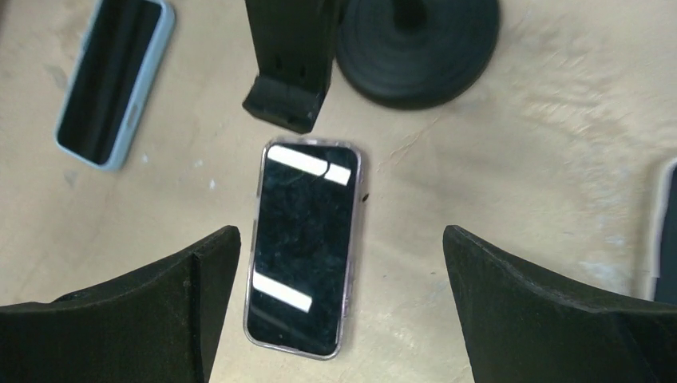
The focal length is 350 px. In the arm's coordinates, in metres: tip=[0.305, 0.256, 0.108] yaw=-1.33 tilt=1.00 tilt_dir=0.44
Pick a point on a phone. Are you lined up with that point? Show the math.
Phone: pixel (299, 279)
Spot straight below the gripper: (382, 229)
Gap right in the picture ≈ -0.060 m
Gap up in the picture ≈ -0.036 m
Picture right, in the arm's axes = (cos(yaw), sin(yaw)) = (cos(-1.33), sin(-1.33)) = (0.238, -0.971)
Picture up, in the arm's axes = (-sin(yaw), cos(yaw)) = (0.971, 0.238)
Move = gap right × picture right + gap up × picture up = -0.060 × (0.238, -0.971) + (-0.036) × (0.971, 0.238) = (-0.049, 0.050) m
Target = tip + move = (0.305, 0.256) + (-0.049, 0.050) = (0.256, 0.306) m
Length of the move = √((-0.049)² + 0.050²) = 0.070 m
Lined up (within 0.02 m)? 0.070 ≥ 0.02, so no
